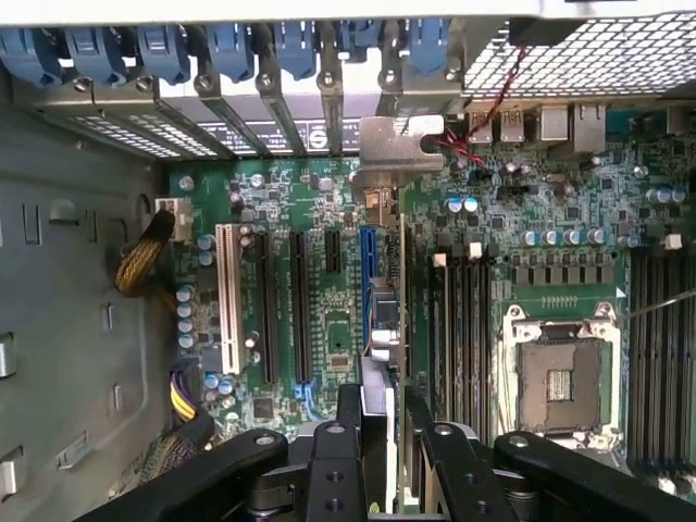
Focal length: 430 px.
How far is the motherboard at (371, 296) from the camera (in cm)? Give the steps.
True size ≈ 29.4 cm
Edges: (177, 296), (669, 296)
Size in pixels = 669 − 177 = 492 px
Depth = focal length × true size / size in pixels = 430 × 29.4 / 492 = 25.7 cm
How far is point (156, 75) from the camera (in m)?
0.13
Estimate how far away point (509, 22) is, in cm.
12.0
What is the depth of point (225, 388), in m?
0.25
